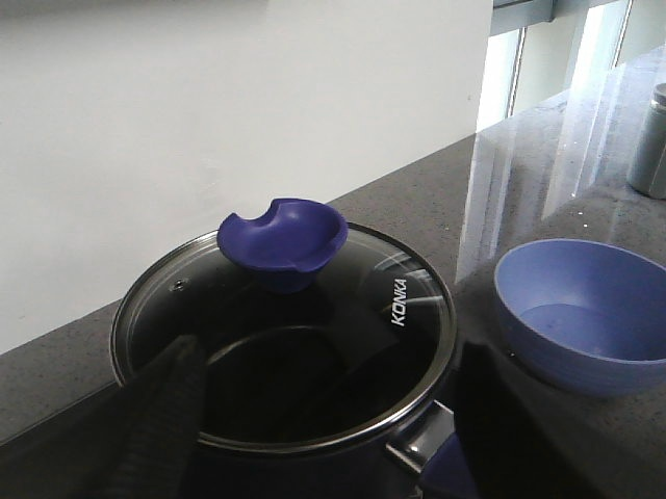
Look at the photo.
Depth-wise, the spot at (454, 183) or the spot at (240, 125): which comes first? the spot at (240, 125)
Find the distance between the spot at (535, 316) and the camera. Use centimeters. 45.5 centimeters
In this picture, how far from the camera is the spot at (591, 111), in centimeters? 90.4 centimeters
From this vantage point, how far off is the spot at (429, 447), in centimeters? 21.3 centimeters
What's the depth to the spot at (114, 445), in centimeters? 7.1 centimeters
What depth does the camera see the spot at (10, 419) at, in centimeters? 38.5 centimeters
